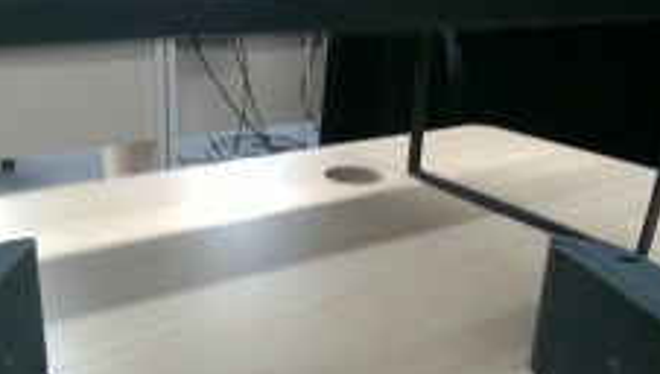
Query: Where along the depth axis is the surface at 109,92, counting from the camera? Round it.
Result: About 155 centimetres from the camera.
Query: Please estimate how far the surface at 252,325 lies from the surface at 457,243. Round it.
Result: My estimate is 18 centimetres.
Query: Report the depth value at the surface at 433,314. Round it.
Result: Close to 35 centimetres.
